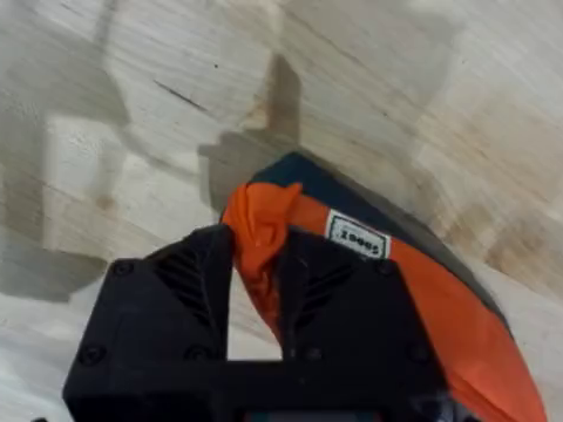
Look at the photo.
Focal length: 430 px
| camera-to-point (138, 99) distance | 22.9cm |
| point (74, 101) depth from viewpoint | 22.8cm |
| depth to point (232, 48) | 21.7cm |
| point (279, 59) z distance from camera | 22.1cm |
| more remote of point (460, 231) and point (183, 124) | Point (460, 231) |
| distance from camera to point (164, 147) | 24.3cm |
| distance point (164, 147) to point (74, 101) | 5.4cm |
